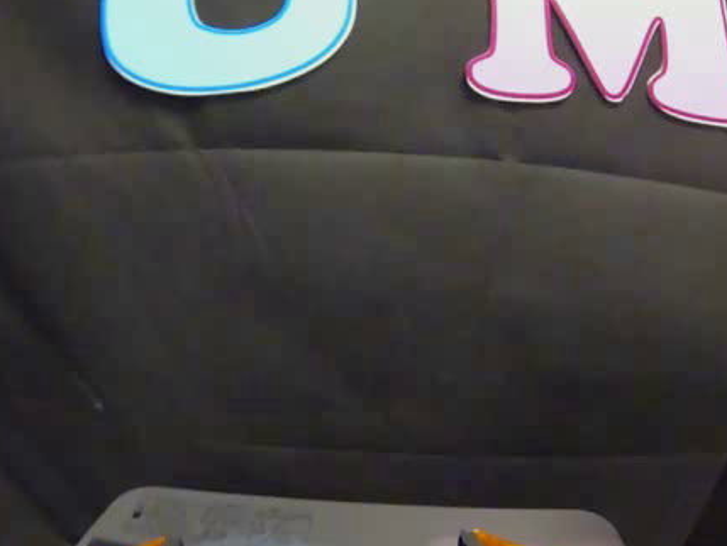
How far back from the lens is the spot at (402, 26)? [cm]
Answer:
52.6
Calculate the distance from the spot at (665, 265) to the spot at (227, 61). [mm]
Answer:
541
